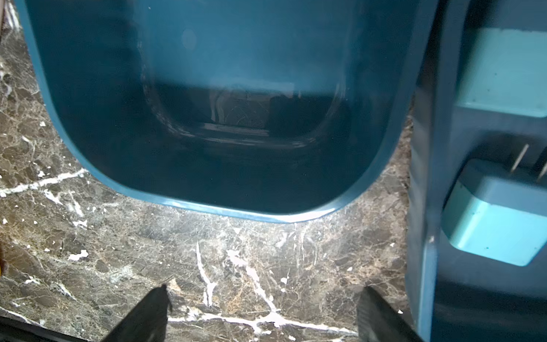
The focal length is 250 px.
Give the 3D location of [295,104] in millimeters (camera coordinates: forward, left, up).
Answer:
(161, -14, 41)

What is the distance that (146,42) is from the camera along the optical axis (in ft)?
0.526

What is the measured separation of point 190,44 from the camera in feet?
0.514

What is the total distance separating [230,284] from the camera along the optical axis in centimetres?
23.7

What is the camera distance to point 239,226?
0.686 ft

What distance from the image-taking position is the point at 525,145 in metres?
0.147

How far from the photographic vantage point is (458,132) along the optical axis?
0.151m

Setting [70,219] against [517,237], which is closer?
[517,237]

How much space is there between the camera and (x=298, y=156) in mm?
164

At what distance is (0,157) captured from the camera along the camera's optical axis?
22.7 centimetres

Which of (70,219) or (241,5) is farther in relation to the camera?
(70,219)

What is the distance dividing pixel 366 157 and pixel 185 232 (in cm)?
17.2

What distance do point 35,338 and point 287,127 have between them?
459 millimetres

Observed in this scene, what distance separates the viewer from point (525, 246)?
0.146 meters

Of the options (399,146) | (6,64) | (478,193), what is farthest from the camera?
(6,64)

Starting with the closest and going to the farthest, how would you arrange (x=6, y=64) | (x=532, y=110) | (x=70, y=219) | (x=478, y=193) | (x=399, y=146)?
(x=532, y=110)
(x=478, y=193)
(x=399, y=146)
(x=6, y=64)
(x=70, y=219)

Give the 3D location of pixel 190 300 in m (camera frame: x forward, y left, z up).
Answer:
(0.256, 0.086, -0.123)

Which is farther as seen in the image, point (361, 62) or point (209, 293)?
point (209, 293)

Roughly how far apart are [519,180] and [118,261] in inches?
12.66

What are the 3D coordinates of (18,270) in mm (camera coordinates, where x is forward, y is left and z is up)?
(293, 314, -113)

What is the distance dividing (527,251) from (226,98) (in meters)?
0.194

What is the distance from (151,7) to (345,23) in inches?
4.81

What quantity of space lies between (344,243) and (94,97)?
0.192m
